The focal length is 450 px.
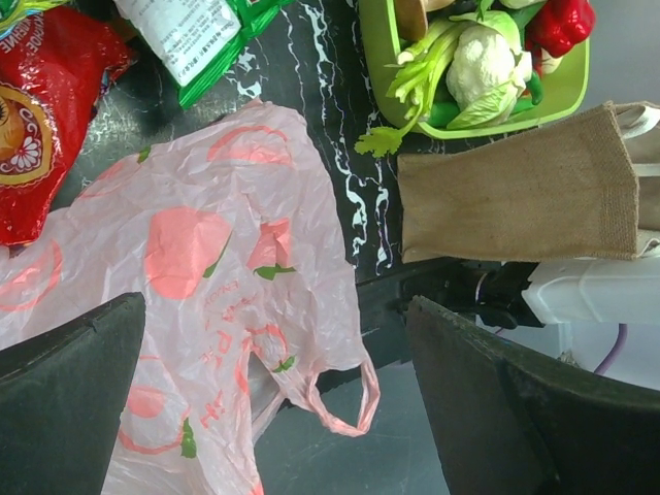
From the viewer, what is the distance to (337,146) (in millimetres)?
538

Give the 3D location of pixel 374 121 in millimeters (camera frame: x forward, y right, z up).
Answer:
(565, 54, 157)

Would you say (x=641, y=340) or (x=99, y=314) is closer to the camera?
(x=99, y=314)

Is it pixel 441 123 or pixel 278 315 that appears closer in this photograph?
pixel 278 315

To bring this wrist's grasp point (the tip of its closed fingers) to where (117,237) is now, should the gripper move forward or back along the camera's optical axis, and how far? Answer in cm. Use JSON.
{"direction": "forward", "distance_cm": 14.0}

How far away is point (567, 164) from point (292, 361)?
0.32 metres

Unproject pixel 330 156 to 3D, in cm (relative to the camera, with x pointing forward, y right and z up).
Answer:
(53.3, -0.1, 10.8)

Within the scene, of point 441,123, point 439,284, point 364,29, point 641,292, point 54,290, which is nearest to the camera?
point 54,290

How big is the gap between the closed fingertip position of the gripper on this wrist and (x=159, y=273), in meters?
0.16

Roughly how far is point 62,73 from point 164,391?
231mm

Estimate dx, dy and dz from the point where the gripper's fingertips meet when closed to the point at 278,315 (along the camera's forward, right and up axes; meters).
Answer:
(0.286, -0.032, -0.047)

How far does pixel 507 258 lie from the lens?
1.625ft

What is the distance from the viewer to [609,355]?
812 millimetres

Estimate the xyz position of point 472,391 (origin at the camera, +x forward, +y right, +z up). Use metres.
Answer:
(0.103, 0.032, -0.032)

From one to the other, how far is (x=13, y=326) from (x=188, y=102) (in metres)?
0.21

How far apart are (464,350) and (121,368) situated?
0.307ft

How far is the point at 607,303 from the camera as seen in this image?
17.77 inches

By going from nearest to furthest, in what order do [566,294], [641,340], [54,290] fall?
[54,290], [566,294], [641,340]

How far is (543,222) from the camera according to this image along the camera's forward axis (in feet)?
1.52

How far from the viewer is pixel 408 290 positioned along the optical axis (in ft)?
2.04

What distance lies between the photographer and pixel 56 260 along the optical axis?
29.3 cm

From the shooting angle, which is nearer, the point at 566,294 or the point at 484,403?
the point at 484,403

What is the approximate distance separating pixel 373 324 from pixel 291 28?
0.37m

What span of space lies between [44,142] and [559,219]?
448 millimetres

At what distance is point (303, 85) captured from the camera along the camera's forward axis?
505mm

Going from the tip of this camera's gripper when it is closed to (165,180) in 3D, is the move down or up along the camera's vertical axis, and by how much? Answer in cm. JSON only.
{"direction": "up", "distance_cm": 6.7}

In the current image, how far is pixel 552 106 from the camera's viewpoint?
2.194 feet
